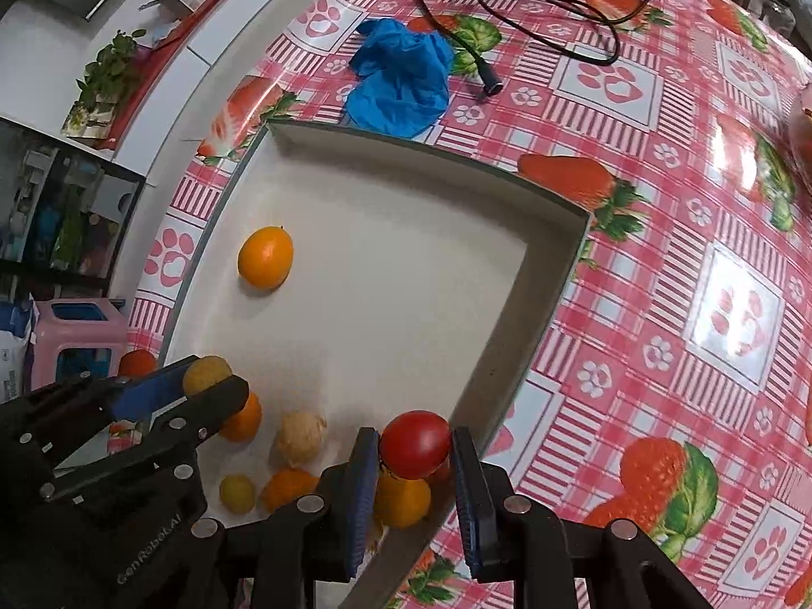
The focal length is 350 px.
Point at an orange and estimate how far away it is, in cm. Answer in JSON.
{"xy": [266, 256], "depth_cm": 18.2}
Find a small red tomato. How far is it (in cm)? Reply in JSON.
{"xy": [415, 441], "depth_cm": 11.4}
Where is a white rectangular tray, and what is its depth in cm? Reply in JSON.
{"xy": [434, 264], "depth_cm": 18.5}
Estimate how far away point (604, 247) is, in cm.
16.3
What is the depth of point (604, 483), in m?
0.157
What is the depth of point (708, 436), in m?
0.142
